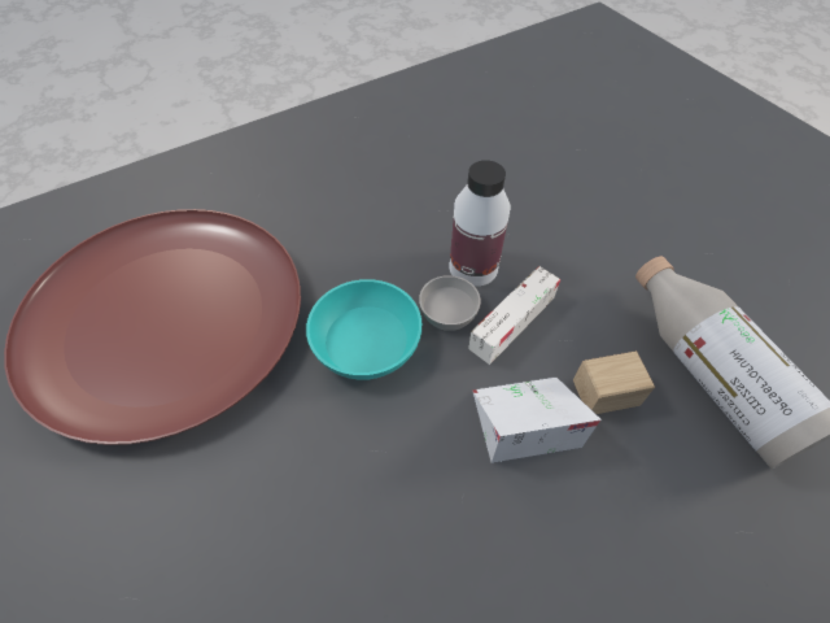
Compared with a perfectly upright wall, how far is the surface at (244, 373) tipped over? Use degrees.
76°

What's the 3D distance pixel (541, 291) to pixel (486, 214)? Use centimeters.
9 cm

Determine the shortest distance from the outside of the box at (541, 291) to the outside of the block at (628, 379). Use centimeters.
6 cm

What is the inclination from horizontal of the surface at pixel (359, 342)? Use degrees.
0°

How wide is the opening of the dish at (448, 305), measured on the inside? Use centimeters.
5 cm

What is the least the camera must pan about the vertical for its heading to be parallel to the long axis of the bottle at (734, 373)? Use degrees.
24°

